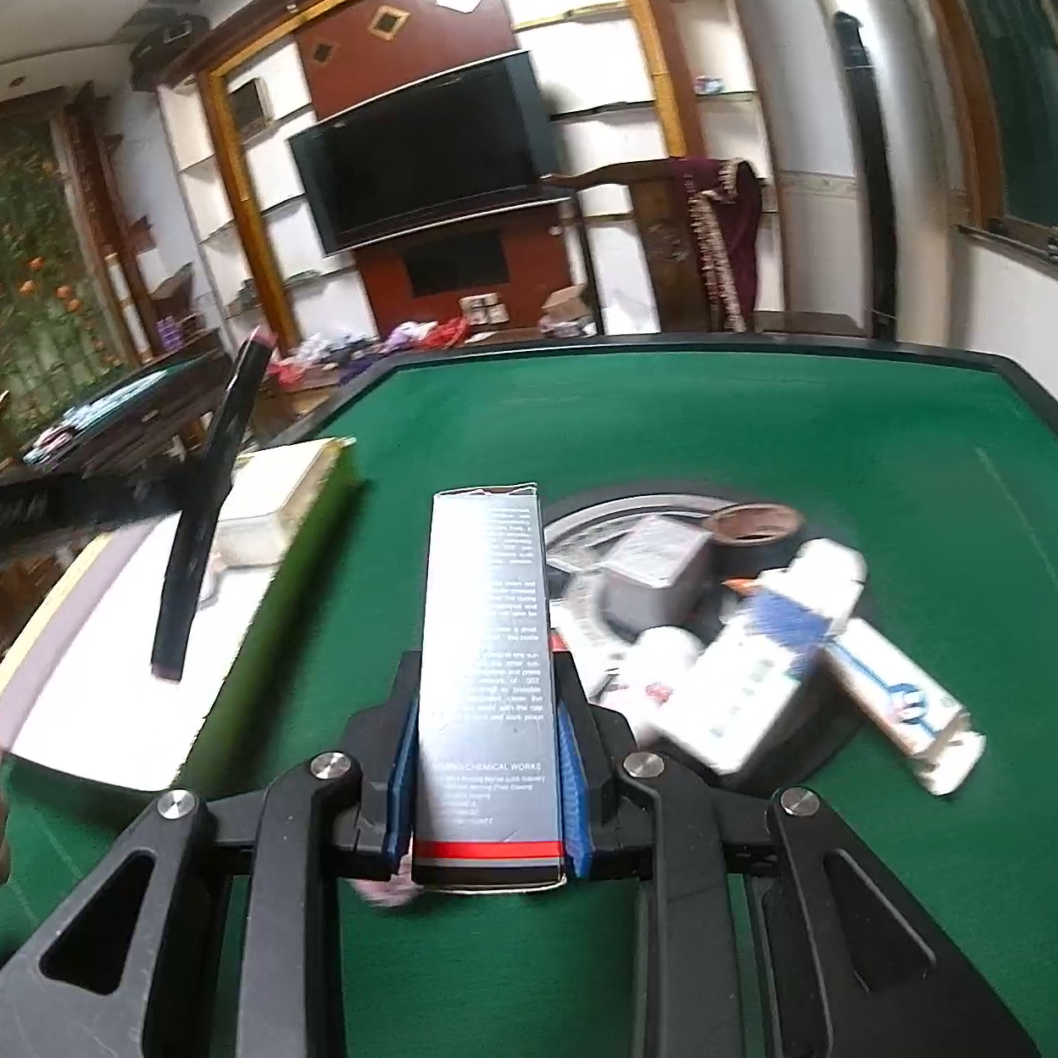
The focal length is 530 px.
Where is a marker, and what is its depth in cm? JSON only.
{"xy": [209, 499], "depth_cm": 17.0}
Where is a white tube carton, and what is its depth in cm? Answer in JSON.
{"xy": [892, 694], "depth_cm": 15.1}
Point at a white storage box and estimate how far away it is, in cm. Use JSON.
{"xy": [95, 694], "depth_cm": 27.3}
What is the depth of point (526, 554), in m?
0.122
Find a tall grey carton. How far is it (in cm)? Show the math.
Pixel: (489, 635)
Edge pixels: (420, 695), (553, 685)
Size in the image = √((553 - 420)² + (695 - 685)²) = 133 px
Actual size ≈ 2.7 cm
Depth = focal length · actual size / size in the image = 530 · 2.7 / 133 = 10.8 cm
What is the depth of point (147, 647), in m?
0.306
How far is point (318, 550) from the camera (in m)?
0.357
